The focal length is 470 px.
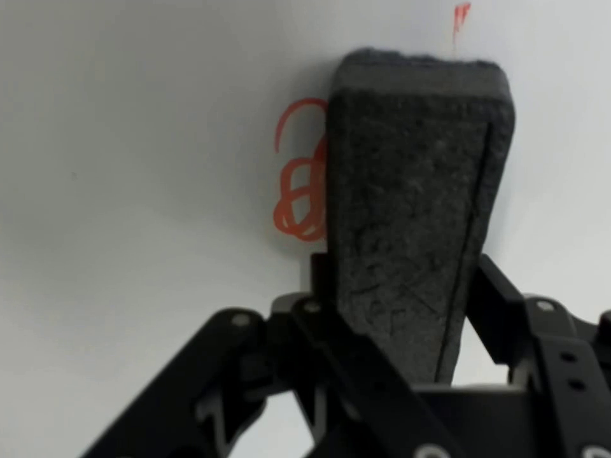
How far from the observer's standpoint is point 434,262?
0.143 m

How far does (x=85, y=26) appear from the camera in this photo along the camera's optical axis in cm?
14.1

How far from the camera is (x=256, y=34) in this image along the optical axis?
0.139 m

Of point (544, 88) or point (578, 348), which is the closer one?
point (578, 348)

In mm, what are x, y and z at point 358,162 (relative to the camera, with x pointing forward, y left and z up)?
(132, -15, 19)

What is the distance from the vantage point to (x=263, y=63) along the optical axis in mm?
143

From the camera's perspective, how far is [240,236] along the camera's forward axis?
17.5 centimetres

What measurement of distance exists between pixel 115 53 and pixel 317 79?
63mm

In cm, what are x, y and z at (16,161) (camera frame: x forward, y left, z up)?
(16.5, 10.1, 2.4)

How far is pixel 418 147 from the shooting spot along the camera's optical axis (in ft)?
0.419

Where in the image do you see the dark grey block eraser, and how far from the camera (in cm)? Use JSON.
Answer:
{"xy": [410, 190], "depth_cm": 13.4}

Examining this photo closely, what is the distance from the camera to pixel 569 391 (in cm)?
8.5

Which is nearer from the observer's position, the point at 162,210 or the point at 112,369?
the point at 162,210

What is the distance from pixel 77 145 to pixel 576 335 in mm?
161

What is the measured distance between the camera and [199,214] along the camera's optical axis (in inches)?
6.74

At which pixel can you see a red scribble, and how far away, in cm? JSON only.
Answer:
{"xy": [301, 203], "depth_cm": 16.6}

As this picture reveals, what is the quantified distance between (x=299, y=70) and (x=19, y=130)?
97 mm

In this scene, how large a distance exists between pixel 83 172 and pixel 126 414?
106 millimetres
